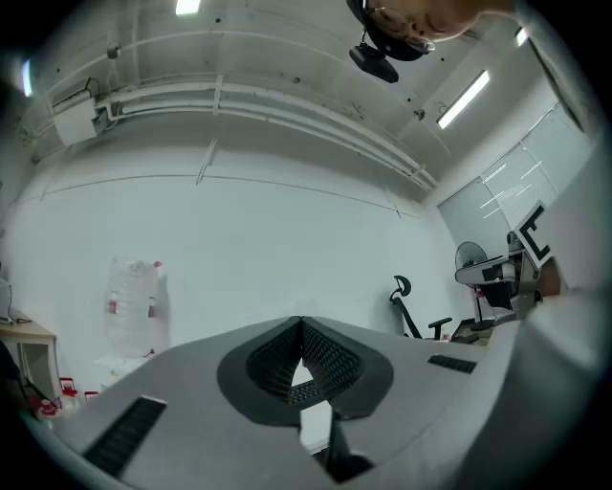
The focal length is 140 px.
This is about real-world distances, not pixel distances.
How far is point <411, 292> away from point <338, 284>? 3.4 ft.
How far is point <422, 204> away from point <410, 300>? 9.1 ft.
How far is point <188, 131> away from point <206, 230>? 4.9 ft.
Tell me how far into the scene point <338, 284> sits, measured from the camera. 3.5 ft.
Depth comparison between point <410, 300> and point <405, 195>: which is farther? Point <405, 195>.
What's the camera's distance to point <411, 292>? 4.5 ft.
